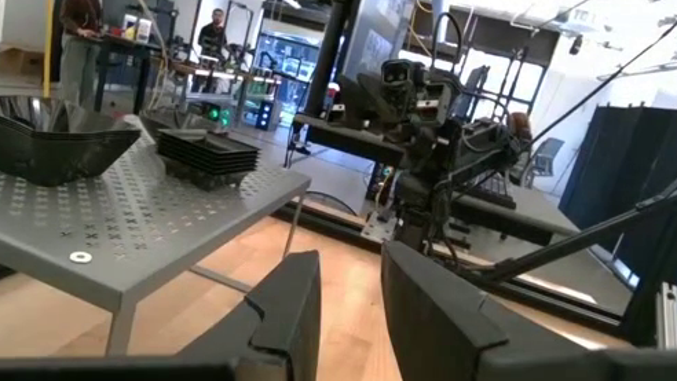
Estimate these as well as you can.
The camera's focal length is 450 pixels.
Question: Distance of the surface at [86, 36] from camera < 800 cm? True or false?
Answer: true

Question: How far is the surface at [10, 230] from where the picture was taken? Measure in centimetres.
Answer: 19.3 cm

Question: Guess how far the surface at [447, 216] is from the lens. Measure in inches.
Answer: 30.1 in

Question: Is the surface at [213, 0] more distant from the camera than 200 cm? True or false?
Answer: true

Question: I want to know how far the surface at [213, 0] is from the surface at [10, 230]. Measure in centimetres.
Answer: 488.3 cm

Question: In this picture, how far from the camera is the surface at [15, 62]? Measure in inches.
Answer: 204.5 in

